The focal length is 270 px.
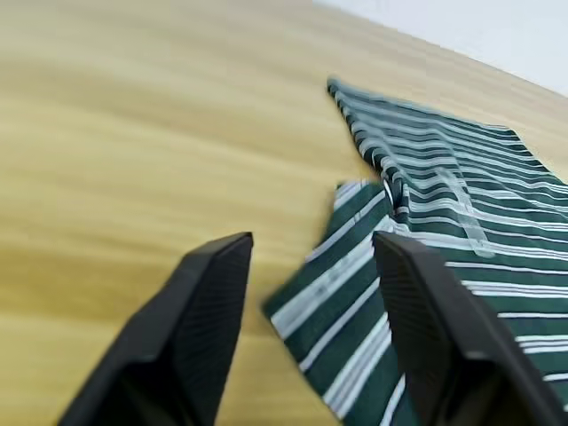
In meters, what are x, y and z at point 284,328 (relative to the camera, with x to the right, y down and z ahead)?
(-0.004, 0.050, 0.133)

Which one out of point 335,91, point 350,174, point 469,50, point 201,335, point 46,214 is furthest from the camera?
point 469,50

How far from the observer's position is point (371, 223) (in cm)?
18.3

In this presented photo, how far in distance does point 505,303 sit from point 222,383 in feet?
0.622

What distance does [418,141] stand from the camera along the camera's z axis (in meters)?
0.280

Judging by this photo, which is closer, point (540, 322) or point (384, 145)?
point (540, 322)

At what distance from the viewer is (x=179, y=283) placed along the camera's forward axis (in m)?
0.064

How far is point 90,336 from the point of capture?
11.3cm

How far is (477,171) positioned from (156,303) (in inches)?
12.44

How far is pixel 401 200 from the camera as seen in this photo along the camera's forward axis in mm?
205

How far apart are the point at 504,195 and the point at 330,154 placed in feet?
0.581

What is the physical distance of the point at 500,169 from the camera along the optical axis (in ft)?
0.984

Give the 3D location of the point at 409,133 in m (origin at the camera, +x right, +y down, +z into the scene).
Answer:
(0.125, -0.100, 0.288)

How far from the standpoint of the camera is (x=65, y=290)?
0.390ft

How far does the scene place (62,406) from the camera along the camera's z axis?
0.323 ft

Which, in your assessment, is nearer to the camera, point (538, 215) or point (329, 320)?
point (329, 320)

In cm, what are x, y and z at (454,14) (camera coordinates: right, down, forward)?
(32.1, -42.0, 52.6)

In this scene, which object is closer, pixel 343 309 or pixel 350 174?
pixel 343 309

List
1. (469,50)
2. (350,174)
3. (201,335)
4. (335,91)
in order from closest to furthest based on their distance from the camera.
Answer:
(201,335)
(350,174)
(335,91)
(469,50)

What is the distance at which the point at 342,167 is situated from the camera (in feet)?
0.734

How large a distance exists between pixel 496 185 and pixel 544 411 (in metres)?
0.291

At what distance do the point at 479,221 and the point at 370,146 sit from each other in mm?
109
